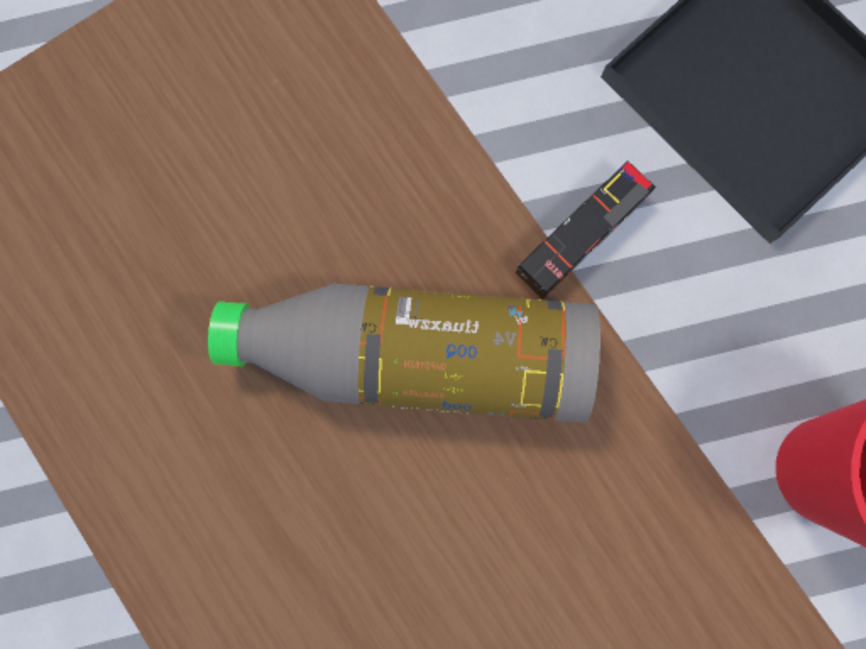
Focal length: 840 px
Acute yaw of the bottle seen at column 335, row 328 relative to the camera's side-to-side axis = 5°
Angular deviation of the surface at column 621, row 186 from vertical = 90°
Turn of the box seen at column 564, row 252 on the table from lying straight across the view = 44°
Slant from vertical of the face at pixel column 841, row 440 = 6°
